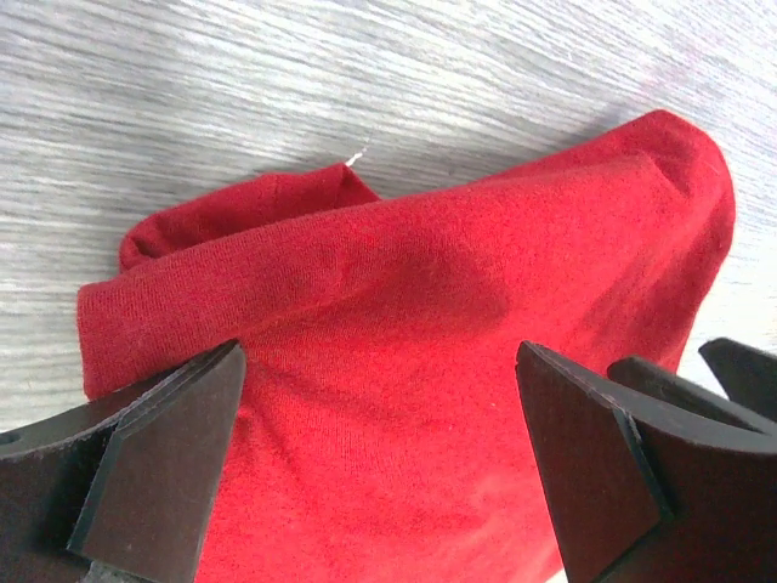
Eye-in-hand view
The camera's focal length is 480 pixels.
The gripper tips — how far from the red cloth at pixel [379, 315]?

0.012 m

